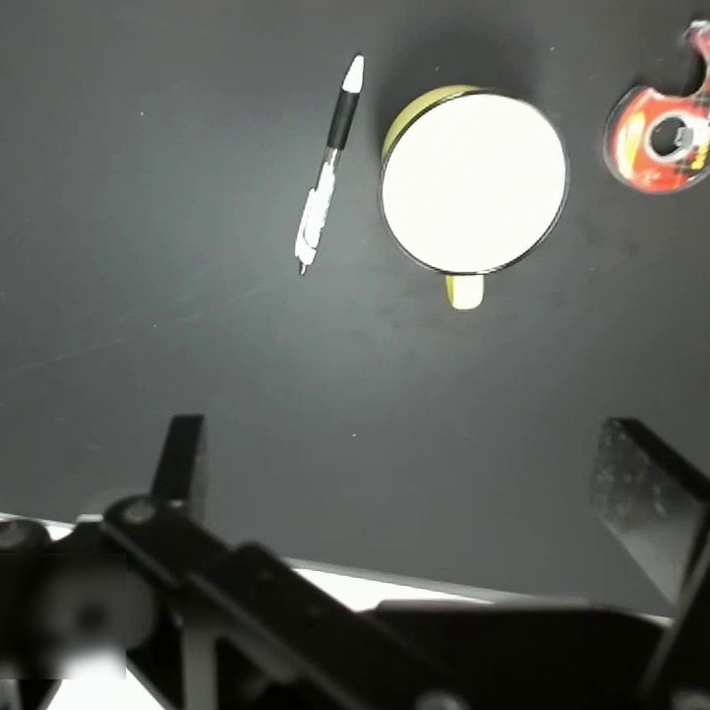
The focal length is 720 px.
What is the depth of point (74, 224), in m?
0.491
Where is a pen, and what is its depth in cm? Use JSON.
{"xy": [351, 87], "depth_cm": 43.1}
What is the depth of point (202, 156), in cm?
46.3
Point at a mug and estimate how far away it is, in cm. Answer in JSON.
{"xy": [474, 166], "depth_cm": 36.6}
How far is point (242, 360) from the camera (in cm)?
52.4
